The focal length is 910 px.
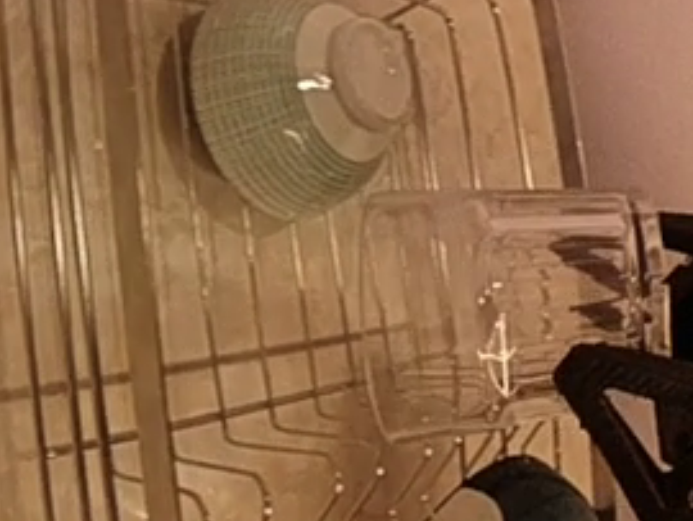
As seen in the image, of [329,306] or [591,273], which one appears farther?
[329,306]

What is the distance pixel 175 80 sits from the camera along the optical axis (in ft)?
1.32

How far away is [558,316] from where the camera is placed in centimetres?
27.0

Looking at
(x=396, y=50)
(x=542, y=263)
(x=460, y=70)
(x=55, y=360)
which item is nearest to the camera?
(x=542, y=263)

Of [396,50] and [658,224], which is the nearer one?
[658,224]

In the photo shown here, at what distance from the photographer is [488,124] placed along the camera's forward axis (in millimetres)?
645

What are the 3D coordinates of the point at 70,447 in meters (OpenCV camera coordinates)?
(-0.106, 0.074, 0.337)

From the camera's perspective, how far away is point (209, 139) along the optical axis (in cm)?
37.9

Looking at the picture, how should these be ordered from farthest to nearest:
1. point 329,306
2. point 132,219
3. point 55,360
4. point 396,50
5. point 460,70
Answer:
1. point 460,70
2. point 329,306
3. point 396,50
4. point 55,360
5. point 132,219

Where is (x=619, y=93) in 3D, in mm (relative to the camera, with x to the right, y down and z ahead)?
(268, -157, 846)

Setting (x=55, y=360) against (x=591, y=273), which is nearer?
(x=591, y=273)

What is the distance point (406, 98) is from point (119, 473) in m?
0.20

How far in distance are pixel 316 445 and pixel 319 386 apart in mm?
30

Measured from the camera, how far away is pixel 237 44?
0.37 m

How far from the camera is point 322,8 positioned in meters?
0.38

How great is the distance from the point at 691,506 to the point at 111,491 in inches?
8.66

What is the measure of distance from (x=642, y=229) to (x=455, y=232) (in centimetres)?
6.5

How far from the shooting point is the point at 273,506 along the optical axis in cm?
42.3

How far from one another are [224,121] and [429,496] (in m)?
0.27

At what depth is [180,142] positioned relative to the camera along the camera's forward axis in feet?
1.32

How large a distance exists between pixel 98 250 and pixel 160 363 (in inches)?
5.42

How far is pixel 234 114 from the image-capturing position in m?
0.37

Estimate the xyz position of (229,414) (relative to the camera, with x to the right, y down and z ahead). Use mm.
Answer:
(-52, 70, 408)
